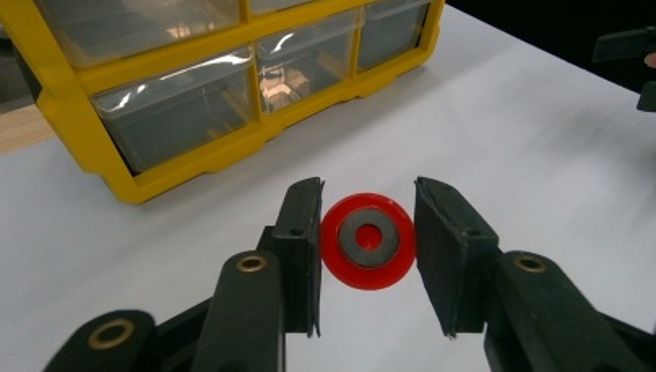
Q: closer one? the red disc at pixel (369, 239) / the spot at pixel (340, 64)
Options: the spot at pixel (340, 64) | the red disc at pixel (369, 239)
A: the red disc at pixel (369, 239)
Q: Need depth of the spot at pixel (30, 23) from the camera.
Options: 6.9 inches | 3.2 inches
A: 6.9 inches
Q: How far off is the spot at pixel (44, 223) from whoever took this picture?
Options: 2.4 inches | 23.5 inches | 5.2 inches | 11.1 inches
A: 11.1 inches
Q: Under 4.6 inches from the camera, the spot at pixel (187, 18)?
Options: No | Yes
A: No
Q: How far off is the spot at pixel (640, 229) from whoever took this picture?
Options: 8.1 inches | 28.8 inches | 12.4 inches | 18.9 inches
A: 12.4 inches
